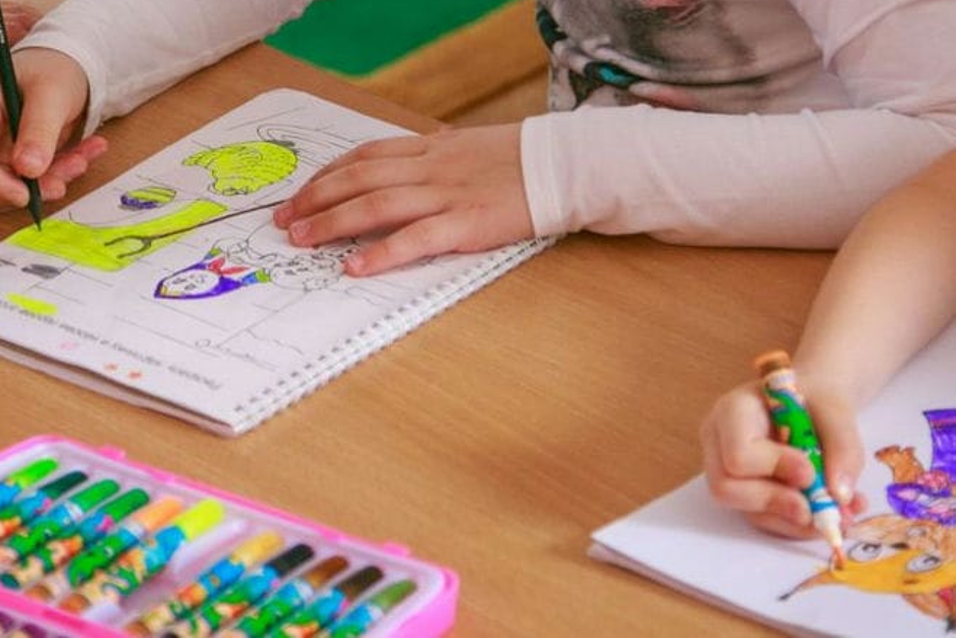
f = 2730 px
Input: How far does the camera sit from the crayon located at x=801, y=441, in millimetres? No need to be exact. Format: JSON
Output: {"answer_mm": 1157}
Input: How far are the crayon located at x=801, y=441 and pixel x=879, y=503 from each other, in millimetres? No need to be exact. Format: JSON
Output: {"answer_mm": 46}
Input: what is distance of pixel x=891, y=438 to the camera
In millimetres, please. No need to be exact. Format: JSON
Output: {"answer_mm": 1213}
Input: Quick one: depth of pixel x=674, y=496, in millimetres? No need to be exact. Format: JSON
Output: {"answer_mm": 1182}
Input: How far from the camera would you say pixel x=507, y=271 is, in millimetres? No need to be exact. Format: JSON
Output: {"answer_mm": 1344}
Input: Distance from pixel x=891, y=438 to pixel x=507, y=271, in millimetres? No need to be exact. Format: JSON
Output: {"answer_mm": 225}
Input: What's the z-distance of pixel x=879, y=503 from the camera, in millimetres? No need to be exact. Format: JSON
Output: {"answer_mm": 1169}
